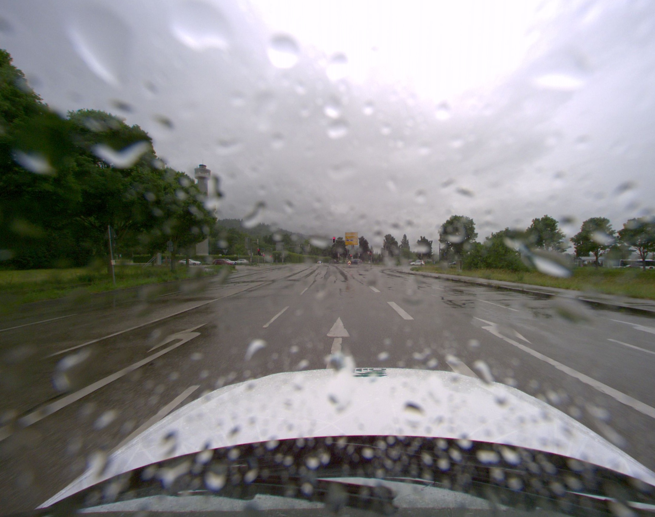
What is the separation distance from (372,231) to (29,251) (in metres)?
54.2

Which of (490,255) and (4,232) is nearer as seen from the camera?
(490,255)

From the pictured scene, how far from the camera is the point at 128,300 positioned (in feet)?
59.4

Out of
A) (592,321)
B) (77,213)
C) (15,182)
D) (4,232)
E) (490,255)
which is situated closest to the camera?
(592,321)

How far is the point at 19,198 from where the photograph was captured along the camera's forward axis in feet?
57.0

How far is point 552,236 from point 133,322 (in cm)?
6068

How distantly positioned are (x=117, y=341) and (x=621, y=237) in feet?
245

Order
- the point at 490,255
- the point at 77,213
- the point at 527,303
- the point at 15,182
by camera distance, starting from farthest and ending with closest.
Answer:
the point at 490,255 > the point at 77,213 > the point at 15,182 > the point at 527,303

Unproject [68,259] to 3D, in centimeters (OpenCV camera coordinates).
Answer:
(-4358, 18, 5549)

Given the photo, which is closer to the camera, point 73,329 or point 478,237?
point 73,329

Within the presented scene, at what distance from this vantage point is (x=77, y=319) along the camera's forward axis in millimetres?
9083

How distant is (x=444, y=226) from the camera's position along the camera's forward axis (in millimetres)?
50932

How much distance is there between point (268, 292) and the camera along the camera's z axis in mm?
14131

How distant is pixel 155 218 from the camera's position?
2497cm

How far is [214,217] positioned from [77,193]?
16.8 meters

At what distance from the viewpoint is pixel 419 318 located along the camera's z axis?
23.4 ft

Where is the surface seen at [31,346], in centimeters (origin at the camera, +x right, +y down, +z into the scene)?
(-562, 167, 635)

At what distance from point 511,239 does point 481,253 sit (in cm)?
1257

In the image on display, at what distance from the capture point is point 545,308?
328 inches

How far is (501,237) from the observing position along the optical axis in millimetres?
41038

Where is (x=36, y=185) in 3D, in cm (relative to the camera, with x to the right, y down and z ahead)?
(-1529, -386, 1745)

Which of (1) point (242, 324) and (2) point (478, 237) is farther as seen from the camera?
(2) point (478, 237)

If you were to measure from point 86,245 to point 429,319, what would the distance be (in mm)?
67444
